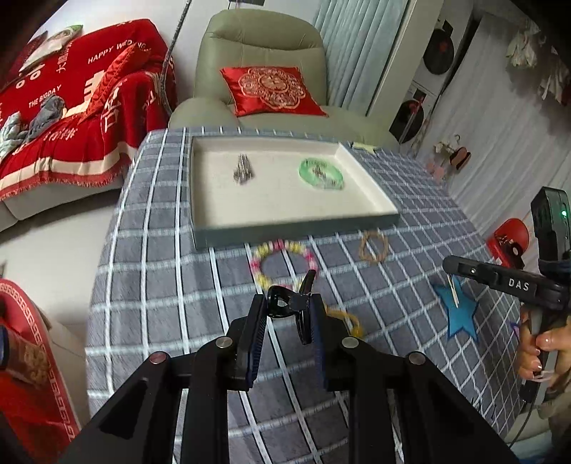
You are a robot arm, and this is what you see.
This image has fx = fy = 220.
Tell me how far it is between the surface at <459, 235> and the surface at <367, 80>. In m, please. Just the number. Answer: 1.087
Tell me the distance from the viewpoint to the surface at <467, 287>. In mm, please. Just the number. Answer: 291
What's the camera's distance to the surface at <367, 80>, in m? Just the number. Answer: 0.956
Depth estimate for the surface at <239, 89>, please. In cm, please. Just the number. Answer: 77.0
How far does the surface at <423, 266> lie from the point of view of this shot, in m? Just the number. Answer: 0.291
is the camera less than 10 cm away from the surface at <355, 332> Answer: nope
